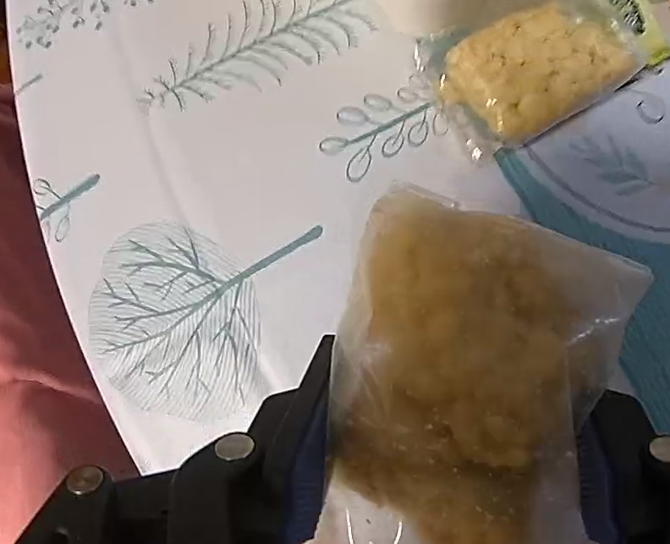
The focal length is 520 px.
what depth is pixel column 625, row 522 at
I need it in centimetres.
6.3 centimetres
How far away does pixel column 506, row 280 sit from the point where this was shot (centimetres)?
8.8 centimetres
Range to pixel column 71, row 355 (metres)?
0.454 metres
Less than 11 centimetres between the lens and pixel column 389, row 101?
Nope
